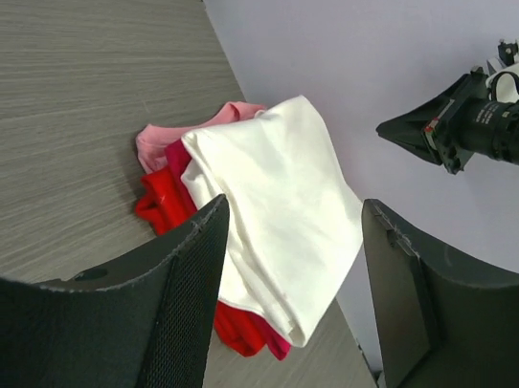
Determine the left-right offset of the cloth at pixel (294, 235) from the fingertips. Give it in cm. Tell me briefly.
From here, 0.9 centimeters left.
